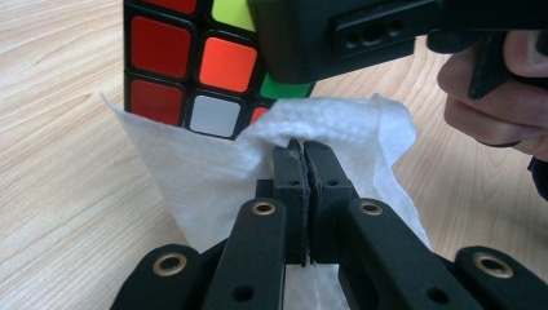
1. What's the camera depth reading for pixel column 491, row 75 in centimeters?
9.0 centimetres, roughly.
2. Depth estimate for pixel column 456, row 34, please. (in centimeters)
About 6.7 centimetres.
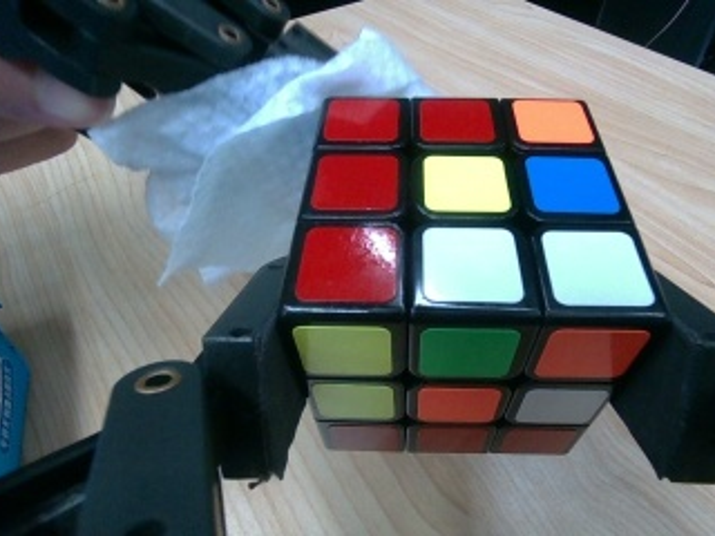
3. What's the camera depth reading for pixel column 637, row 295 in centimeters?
6.0 centimetres, roughly.
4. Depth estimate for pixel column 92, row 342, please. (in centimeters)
About 22.0 centimetres.
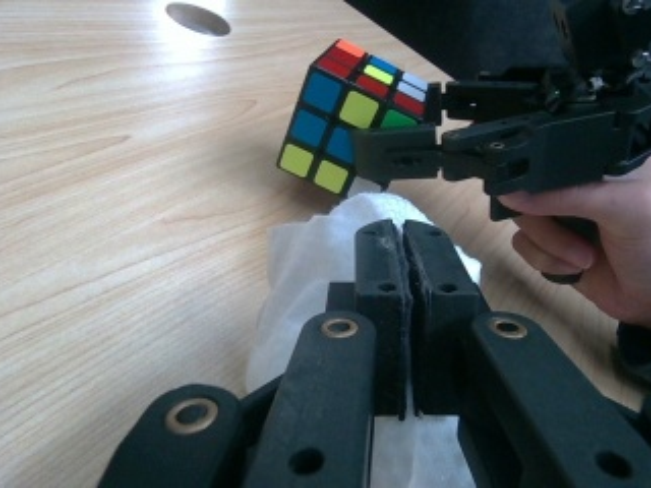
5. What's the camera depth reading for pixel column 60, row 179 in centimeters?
20.4 centimetres, roughly.
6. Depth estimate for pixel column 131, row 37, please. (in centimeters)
About 30.4 centimetres.
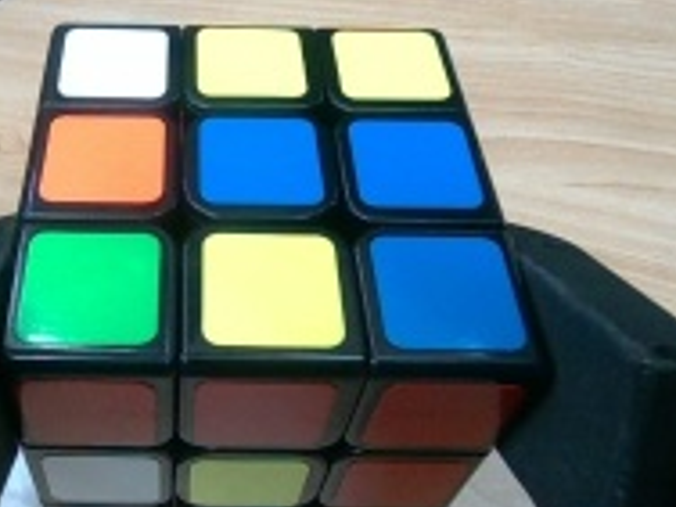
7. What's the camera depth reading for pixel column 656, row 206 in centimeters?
27.3 centimetres, roughly.
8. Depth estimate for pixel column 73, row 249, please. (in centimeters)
About 7.3 centimetres.
